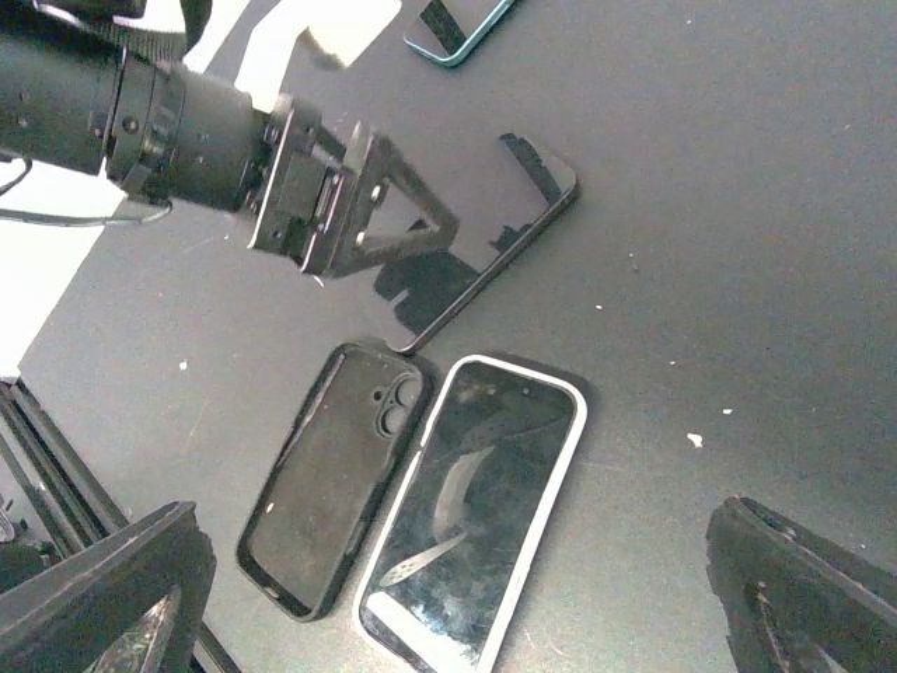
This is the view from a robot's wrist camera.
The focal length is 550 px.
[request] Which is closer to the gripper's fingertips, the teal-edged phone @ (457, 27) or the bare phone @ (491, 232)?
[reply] bare phone
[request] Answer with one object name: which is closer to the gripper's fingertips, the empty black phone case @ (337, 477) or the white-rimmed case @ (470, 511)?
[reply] white-rimmed case
